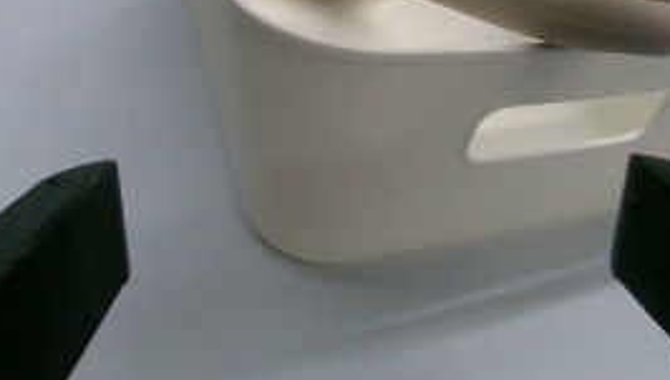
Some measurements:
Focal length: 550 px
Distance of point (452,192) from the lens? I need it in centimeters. 17.4 centimeters
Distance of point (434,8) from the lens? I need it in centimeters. 34.2 centimeters
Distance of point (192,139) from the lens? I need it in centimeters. 23.3 centimeters
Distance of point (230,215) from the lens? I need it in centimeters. 20.8 centimeters
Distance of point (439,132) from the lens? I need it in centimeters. 15.0 centimeters
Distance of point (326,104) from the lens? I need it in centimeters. 13.6 centimeters
